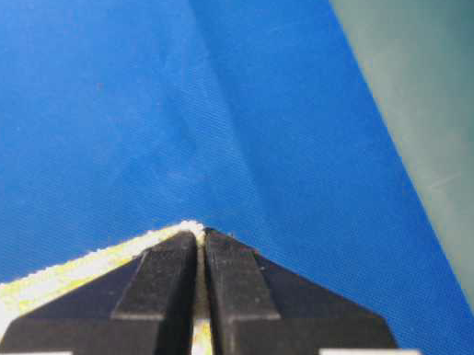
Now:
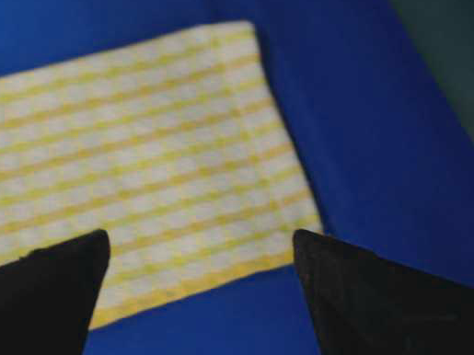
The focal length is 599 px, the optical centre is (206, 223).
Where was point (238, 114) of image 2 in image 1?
hidden
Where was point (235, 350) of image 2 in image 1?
out of view
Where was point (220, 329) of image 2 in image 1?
out of view
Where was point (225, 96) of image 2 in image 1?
hidden
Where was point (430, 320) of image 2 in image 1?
on the gripper
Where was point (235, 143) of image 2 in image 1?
hidden
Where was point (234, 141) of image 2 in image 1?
hidden
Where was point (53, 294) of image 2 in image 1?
on the gripper
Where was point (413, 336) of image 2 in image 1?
on the gripper
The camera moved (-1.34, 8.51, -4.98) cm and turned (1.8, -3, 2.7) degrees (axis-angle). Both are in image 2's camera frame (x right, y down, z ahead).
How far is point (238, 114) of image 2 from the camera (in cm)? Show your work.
Match in image 1: hidden, so can't triangulate
Depth ≈ 30.9 cm
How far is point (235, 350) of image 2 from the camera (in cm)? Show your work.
Match in image 1: out of view, so can't triangulate
Depth ≈ 27.0 cm
